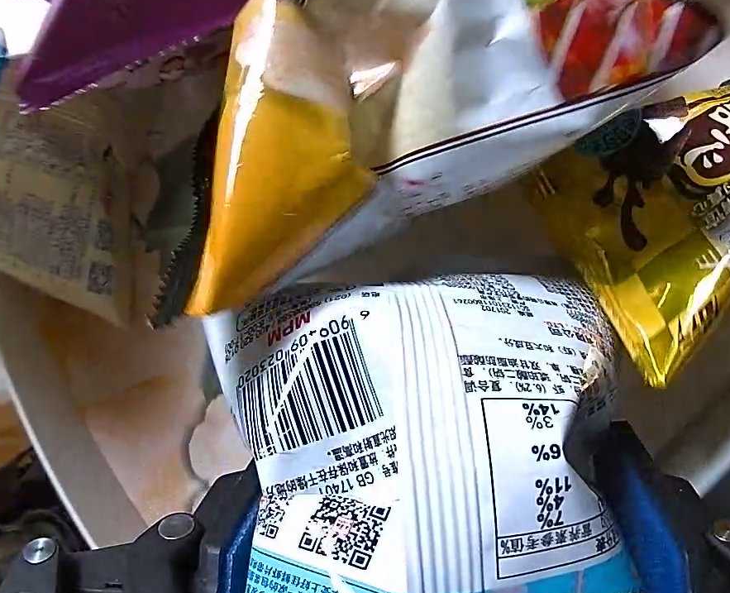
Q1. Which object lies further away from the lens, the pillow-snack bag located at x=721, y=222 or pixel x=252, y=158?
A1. the pillow-snack bag located at x=721, y=222

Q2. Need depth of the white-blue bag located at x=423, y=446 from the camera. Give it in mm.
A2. Roughly 82 millimeters from the viewpoint.

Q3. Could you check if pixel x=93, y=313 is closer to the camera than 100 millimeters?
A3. No.

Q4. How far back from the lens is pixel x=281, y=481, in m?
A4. Roughly 0.088 meters from the viewpoint.

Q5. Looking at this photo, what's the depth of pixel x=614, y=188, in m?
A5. Looks like 0.122 meters.

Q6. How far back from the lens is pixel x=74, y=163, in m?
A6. Estimated at 0.151 meters.

